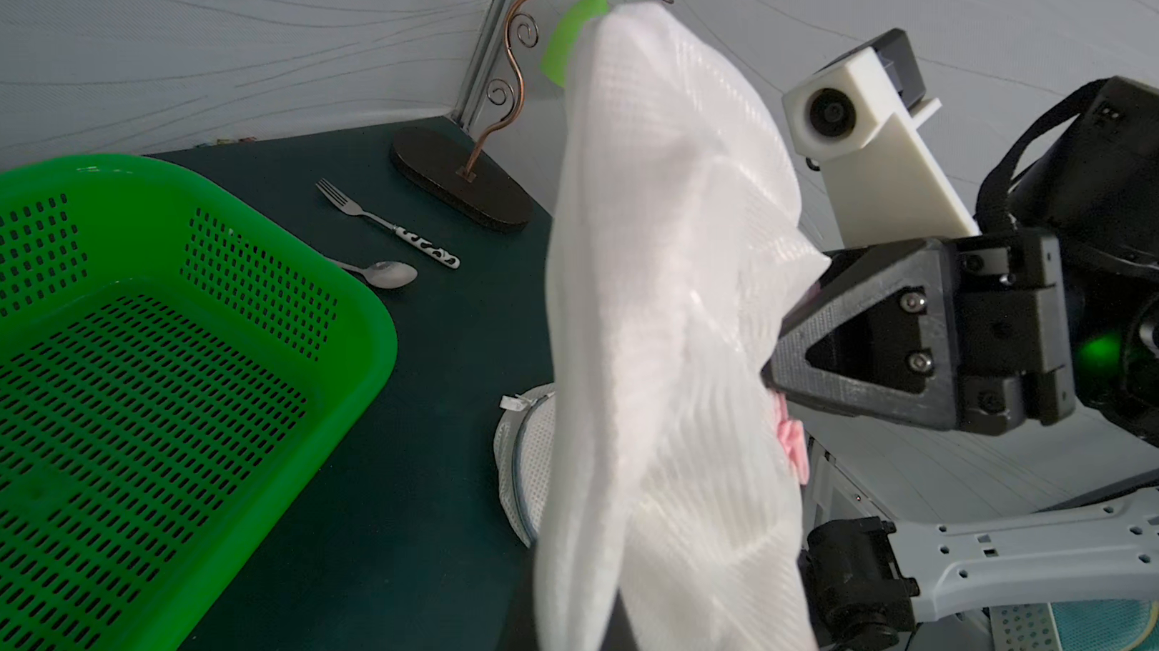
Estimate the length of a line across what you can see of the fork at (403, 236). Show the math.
Physical size ≈ 18.4 cm
Edges: (316, 185), (456, 268)
Size in the image = sqrt((456 - 316)^2 + (268 - 185)^2) = 163 px
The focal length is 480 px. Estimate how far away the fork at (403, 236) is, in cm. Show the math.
Depth = focal length * physical size / size in the image = 480 * 18.4 / 163 = 54.2 cm
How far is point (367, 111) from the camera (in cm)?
70.7
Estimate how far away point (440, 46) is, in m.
0.740
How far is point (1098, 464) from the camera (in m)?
0.575
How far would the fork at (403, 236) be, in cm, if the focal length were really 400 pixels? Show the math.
Depth = focal length * physical size / size in the image = 400 * 18.4 / 163 = 45.2 cm
